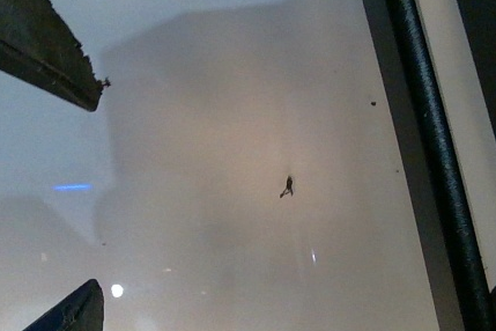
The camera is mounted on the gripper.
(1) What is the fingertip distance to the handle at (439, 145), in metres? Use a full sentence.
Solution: The separation between the fingertips and the handle at (439, 145) measures 0.045 metres.
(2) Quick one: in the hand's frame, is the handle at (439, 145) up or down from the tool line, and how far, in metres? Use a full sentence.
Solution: The gripper's vertical error to the handle at (439, 145), expressed in its own frame, is 0.033 metres up.
